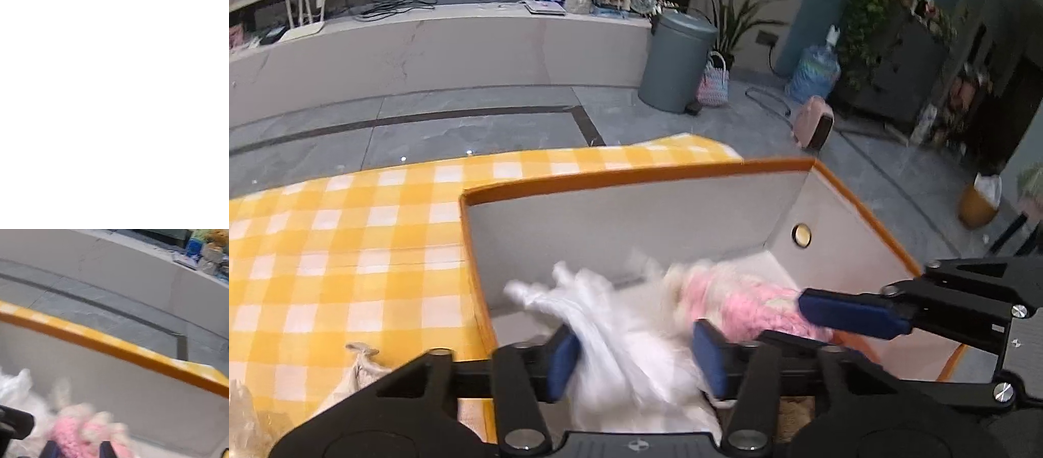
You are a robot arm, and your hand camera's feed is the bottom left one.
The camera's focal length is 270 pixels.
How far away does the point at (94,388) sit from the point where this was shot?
0.28 metres
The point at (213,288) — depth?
1.49 metres
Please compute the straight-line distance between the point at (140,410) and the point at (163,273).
1.34 metres
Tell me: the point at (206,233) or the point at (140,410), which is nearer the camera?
the point at (140,410)
